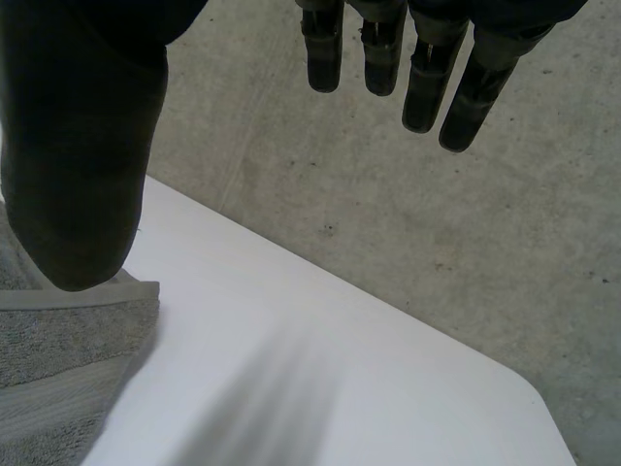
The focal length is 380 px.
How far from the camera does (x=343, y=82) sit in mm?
638

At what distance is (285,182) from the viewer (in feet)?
2.31

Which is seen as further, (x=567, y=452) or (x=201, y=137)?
(x=201, y=137)

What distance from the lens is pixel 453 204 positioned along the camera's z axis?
637 millimetres

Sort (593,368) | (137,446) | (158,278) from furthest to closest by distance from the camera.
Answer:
(593,368) > (158,278) > (137,446)

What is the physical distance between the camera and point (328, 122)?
660 mm

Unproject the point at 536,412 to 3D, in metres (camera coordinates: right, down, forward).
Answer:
(0.348, 0.277, 0.575)

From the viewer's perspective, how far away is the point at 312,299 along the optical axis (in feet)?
1.99

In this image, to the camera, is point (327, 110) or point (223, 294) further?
point (327, 110)

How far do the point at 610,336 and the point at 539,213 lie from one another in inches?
9.32

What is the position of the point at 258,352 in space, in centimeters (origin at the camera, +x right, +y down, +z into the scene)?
(-5.5, 13.9, 43.3)

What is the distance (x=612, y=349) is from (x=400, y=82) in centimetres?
56.1

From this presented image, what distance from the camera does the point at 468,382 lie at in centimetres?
57.4

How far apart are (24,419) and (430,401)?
441 mm

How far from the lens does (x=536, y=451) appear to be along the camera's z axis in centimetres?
48.2

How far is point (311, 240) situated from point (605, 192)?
1.552 feet

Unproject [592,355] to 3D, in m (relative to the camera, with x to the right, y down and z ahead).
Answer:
(0.477, 0.211, 0.633)

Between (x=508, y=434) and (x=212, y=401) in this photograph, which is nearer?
(x=212, y=401)

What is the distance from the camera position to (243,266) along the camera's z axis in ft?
1.96

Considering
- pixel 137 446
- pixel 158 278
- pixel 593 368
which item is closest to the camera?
pixel 137 446

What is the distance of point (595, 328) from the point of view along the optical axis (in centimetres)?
62.2

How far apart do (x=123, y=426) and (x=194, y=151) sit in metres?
0.54

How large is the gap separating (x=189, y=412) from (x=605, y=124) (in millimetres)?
664
